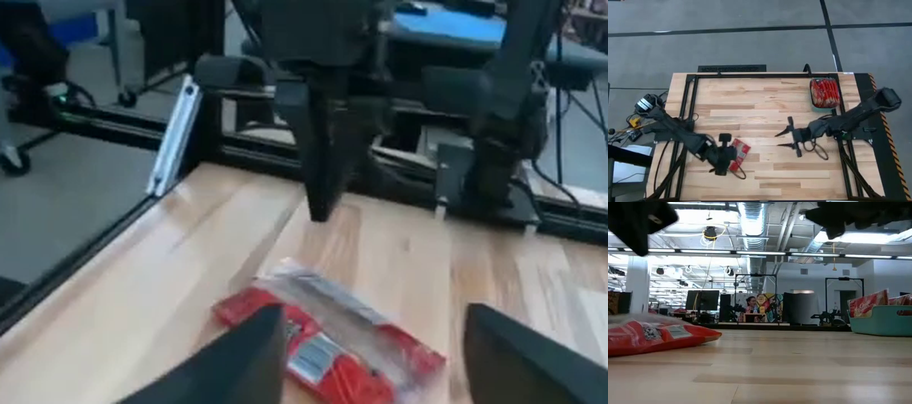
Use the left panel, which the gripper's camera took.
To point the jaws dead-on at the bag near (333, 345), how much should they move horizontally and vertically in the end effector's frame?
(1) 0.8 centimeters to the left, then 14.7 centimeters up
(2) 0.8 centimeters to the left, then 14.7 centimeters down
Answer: (2) 0.8 centimeters to the left, then 14.7 centimeters down
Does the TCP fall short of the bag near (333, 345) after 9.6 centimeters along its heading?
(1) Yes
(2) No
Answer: (1) Yes
